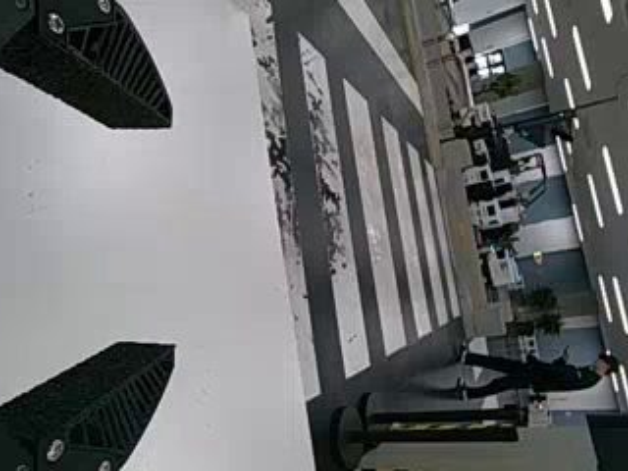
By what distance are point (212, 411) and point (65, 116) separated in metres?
0.349

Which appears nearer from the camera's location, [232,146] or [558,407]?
[232,146]

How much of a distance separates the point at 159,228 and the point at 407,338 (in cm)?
344.7

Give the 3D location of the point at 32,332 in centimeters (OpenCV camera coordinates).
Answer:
(-22.4, 7.8, 34.5)

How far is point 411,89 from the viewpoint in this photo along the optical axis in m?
6.088

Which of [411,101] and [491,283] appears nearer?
[411,101]

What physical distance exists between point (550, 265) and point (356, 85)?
12.455 m

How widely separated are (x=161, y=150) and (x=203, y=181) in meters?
0.071

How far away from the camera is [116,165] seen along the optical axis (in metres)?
0.447

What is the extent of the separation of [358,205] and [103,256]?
2.882 metres

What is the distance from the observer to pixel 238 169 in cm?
63.4

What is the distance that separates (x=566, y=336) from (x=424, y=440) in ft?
44.536

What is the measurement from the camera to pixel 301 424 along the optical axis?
64.9 cm

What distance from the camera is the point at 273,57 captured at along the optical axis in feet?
8.098

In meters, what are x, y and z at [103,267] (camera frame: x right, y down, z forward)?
(-0.200, 0.031, 0.411)

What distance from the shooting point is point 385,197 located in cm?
391.3

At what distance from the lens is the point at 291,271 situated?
2.184 meters

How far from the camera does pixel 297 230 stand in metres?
2.329

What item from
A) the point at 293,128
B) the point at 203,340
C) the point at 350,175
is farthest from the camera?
the point at 350,175

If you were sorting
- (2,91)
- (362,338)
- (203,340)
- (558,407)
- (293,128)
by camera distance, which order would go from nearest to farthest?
(2,91), (203,340), (293,128), (362,338), (558,407)

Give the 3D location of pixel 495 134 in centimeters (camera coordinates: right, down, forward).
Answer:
(395.5, -220.5, 911.5)

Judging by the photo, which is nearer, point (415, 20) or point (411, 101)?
point (411, 101)

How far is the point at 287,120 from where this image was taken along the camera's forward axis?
2.466 metres
